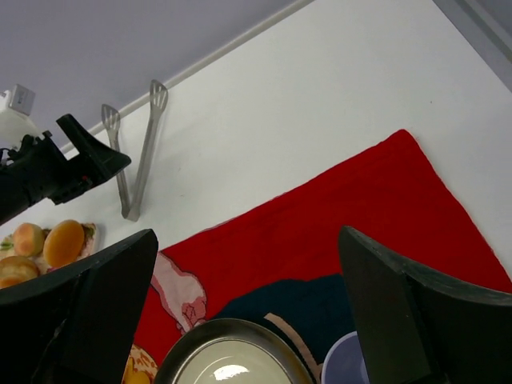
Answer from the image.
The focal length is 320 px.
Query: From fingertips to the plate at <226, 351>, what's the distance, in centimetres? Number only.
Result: 28.3
